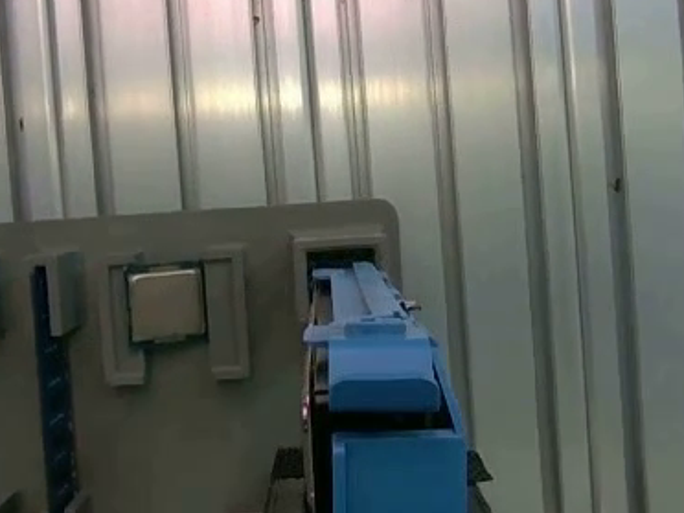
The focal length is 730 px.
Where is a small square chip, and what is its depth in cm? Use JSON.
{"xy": [168, 300], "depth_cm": 32.4}
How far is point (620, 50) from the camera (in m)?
0.342
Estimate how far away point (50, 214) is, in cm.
34.2
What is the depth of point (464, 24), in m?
0.342
